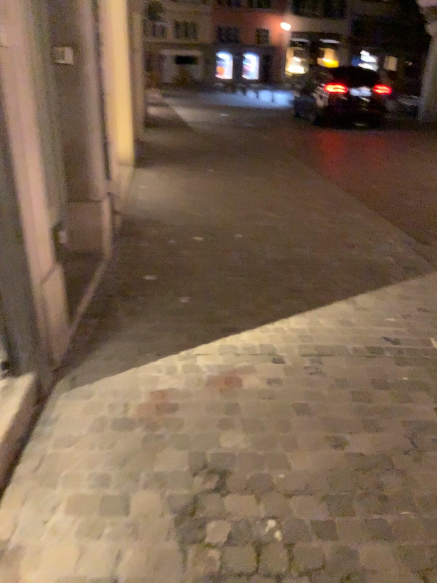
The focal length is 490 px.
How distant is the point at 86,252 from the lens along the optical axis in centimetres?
359

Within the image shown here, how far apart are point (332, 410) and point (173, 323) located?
107cm

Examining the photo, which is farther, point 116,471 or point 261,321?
point 261,321

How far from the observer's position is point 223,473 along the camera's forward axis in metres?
1.77

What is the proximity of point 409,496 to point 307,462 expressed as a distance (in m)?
0.37

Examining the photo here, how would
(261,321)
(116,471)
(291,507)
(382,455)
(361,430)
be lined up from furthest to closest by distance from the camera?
(261,321) → (361,430) → (382,455) → (116,471) → (291,507)

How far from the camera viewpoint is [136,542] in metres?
1.49

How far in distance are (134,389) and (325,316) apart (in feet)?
4.32

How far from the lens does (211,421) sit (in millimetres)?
2037

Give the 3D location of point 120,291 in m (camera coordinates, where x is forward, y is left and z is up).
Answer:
(3.20, 0.64, -0.04)

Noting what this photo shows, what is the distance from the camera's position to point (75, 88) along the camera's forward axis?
3.20 meters

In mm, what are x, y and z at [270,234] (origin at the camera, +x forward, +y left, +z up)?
(4488, -490, 465)

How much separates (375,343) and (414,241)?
6.95ft

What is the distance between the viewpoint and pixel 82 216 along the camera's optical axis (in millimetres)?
3516

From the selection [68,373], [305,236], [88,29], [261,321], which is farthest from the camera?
[305,236]

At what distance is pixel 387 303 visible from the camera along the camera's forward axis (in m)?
3.21

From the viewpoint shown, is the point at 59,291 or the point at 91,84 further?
the point at 91,84

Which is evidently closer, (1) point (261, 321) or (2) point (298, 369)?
(2) point (298, 369)

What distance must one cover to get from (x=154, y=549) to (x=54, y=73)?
115 inches

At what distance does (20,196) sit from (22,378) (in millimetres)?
742

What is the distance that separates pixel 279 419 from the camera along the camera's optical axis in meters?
2.07

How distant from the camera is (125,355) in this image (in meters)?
2.49

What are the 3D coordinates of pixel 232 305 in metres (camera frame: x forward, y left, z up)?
(3.08, -0.09, -0.13)
